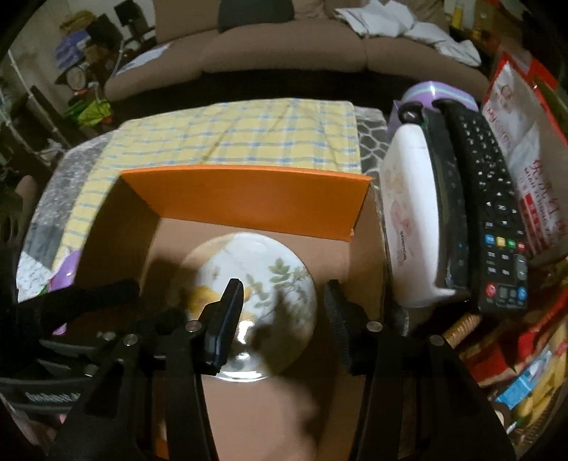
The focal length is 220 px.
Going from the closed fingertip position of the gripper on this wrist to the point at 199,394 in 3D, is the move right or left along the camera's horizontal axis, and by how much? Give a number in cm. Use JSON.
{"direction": "left", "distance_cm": 2.5}

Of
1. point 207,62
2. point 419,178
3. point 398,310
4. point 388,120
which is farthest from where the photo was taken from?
point 207,62

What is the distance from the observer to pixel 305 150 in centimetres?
28.4

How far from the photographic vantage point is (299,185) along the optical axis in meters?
0.161

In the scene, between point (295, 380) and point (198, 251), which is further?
point (198, 251)

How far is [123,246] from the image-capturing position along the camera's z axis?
19.8 centimetres

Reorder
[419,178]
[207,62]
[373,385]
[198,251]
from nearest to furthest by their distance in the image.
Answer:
[373,385], [419,178], [198,251], [207,62]

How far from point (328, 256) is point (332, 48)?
765mm

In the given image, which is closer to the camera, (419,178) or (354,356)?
(354,356)

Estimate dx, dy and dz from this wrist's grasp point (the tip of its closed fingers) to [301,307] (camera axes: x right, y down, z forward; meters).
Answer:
(0.017, 0.036, 0.065)

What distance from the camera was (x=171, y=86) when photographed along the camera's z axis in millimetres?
714

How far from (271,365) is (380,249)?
0.466 ft

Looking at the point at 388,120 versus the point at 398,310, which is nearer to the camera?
the point at 398,310

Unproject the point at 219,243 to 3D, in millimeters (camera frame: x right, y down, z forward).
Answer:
(-67, 15, 227)

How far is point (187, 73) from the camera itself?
0.665 m

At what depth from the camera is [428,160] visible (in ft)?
0.489

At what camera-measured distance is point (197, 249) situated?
227mm

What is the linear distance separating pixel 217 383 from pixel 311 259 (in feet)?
0.531

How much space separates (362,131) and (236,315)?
0.314 meters

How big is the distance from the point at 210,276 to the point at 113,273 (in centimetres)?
11.4

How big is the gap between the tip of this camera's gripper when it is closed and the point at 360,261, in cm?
7.5

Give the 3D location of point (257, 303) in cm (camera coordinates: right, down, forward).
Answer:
(-2.4, 7.1, 19.9)

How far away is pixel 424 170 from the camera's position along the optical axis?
149 millimetres

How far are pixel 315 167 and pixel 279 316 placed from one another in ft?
0.600

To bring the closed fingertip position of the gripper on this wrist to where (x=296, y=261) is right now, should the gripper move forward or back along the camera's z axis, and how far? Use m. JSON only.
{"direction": "forward", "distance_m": 0.083}

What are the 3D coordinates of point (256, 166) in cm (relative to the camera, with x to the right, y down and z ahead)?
(-1.9, -4.6, 15.5)

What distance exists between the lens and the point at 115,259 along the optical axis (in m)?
0.187
